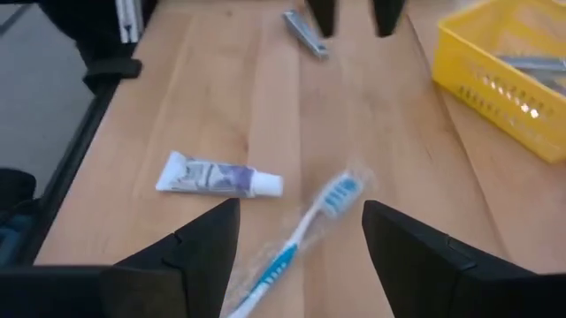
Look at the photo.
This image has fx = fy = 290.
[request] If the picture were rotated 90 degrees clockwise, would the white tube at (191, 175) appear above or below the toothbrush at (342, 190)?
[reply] above
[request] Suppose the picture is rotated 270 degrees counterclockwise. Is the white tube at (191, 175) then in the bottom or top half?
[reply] top
